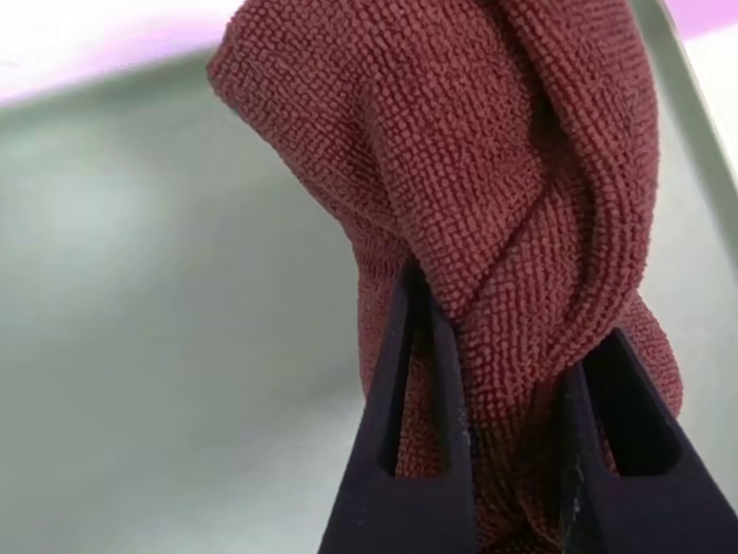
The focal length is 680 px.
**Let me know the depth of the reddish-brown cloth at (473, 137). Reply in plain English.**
The reddish-brown cloth at (473, 137) has a depth from the camera of 0.10 m.

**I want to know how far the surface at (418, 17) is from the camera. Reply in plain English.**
From the look of it, the surface at (418, 17) is 0.10 m from the camera.

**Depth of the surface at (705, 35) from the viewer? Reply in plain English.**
Relative to the camera, the surface at (705, 35) sits at a depth of 0.27 m.

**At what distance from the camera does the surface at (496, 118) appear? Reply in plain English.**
Along the camera's viewing axis, the surface at (496, 118) is 0.10 m out.

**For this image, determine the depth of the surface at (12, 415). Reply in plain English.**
From where the picture was taken, the surface at (12, 415) is about 0.22 m away.

